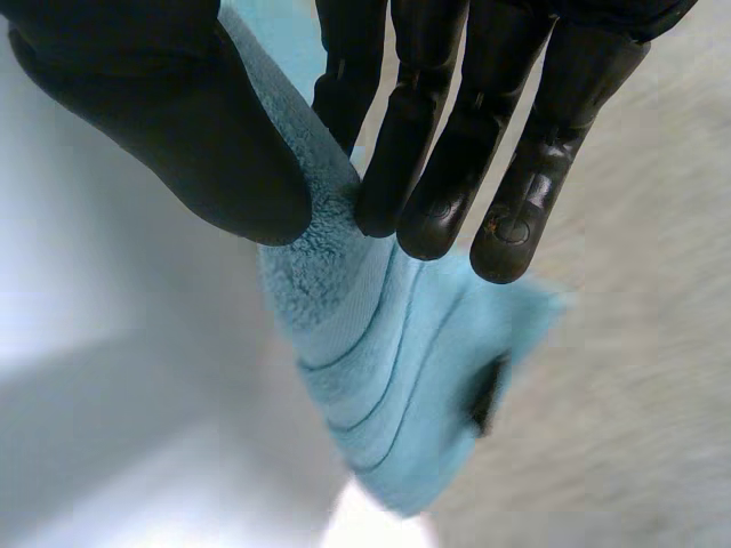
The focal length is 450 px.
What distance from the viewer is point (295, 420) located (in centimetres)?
51.8

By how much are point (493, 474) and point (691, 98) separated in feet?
1.71

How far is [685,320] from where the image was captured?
20.86 inches

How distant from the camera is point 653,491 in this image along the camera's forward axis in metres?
0.55

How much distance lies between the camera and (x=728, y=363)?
52.3 centimetres

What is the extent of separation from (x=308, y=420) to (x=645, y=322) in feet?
1.39

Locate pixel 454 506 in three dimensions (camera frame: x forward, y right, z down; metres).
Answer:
(0.622, 0.129, 0.328)

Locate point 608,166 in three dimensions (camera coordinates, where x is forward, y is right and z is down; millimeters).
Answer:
(538, 297, -126)

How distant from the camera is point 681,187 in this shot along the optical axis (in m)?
0.52

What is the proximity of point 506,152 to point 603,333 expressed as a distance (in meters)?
0.26

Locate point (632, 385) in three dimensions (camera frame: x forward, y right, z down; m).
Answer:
(0.551, 0.334, 0.142)

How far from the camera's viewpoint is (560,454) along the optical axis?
579mm

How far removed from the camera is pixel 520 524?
60.0cm

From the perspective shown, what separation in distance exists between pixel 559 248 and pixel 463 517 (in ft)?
1.28

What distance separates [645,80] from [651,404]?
389 mm

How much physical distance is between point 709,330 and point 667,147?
22.1 centimetres

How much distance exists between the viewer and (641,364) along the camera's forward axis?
0.55 metres

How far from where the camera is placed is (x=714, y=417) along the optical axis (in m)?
0.53
